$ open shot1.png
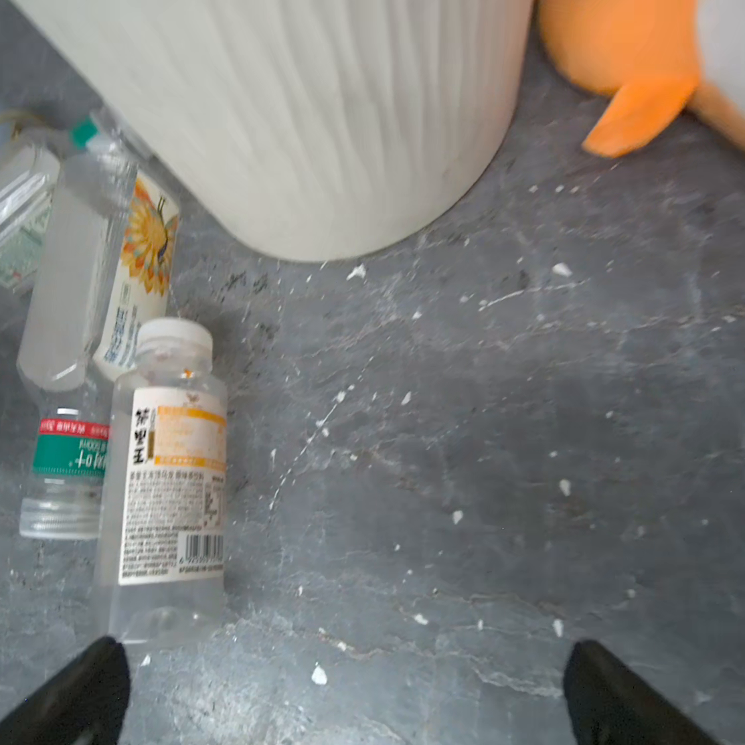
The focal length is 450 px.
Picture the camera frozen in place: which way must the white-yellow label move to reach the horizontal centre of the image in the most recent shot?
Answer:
Right.
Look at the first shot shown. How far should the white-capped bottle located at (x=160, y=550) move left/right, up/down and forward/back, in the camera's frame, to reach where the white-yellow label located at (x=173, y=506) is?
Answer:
3 millimetres right, then 17 millimetres up, then 7 millimetres forward.
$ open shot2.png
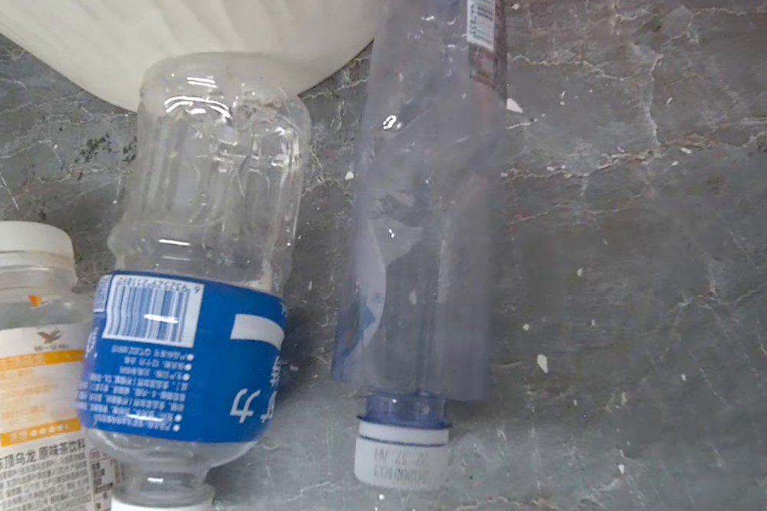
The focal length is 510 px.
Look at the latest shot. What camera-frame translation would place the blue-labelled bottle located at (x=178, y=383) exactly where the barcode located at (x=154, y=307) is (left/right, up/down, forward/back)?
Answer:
9 millimetres left, then 21 millimetres up, then 2 millimetres forward.
